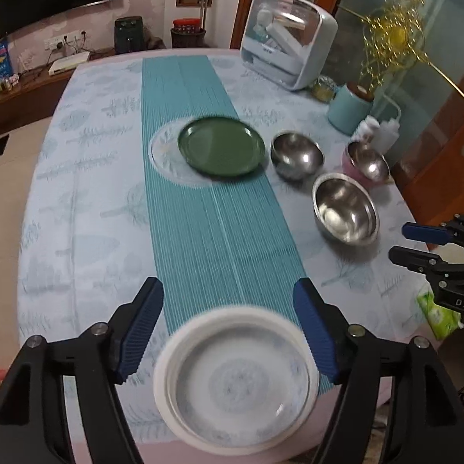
is the green plate located at <217, 145> over 30 centimeters wide
Write 1 for yes and 0 for no.

0

Figure out whether the white plate located at <236, 375> or the wide steel bowl located at <297, 157> is nearer the camera. Answer in a sentence.

That would be the white plate.

i need the depth for the white bottle located at <386, 135>
In centimeters, please. A rough figure will do. Answer in a sentence.

I'd estimate 49 centimeters.

What is the direct line distance between the white appliance located at <288, 38> and the green plate located at <217, 145>? In centimeters, please. A rough figure will do. Tell me briefly.

Roughly 44 centimeters.

